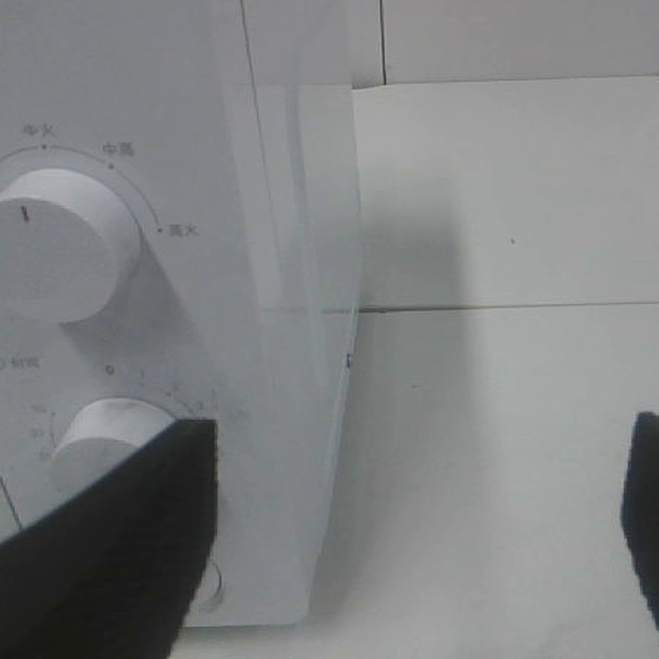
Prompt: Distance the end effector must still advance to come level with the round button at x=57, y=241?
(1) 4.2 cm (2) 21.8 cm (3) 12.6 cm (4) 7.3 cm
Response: (4) 7.3 cm

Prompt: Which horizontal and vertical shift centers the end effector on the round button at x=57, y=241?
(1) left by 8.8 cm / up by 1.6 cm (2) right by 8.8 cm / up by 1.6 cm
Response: (1) left by 8.8 cm / up by 1.6 cm

